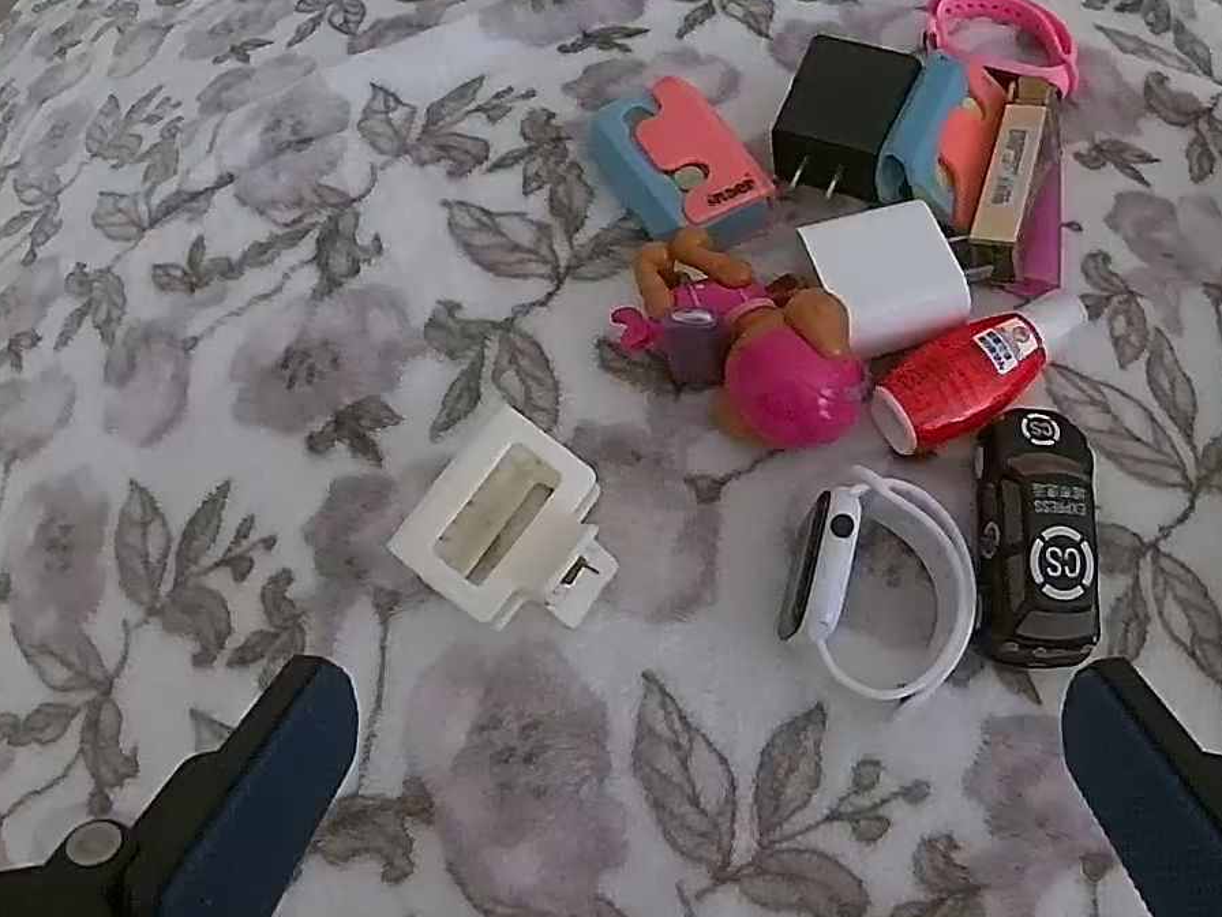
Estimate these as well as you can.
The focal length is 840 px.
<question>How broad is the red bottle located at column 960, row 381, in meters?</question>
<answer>0.029m</answer>
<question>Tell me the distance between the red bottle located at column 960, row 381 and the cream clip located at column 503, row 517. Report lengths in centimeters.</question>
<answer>13.2cm</answer>
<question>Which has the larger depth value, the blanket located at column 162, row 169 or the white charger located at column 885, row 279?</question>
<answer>The blanket</answer>
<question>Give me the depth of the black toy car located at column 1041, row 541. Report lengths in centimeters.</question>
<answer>20.0cm</answer>
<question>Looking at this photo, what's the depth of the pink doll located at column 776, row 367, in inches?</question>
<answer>8.6in</answer>
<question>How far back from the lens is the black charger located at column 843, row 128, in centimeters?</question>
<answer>26.8cm</answer>
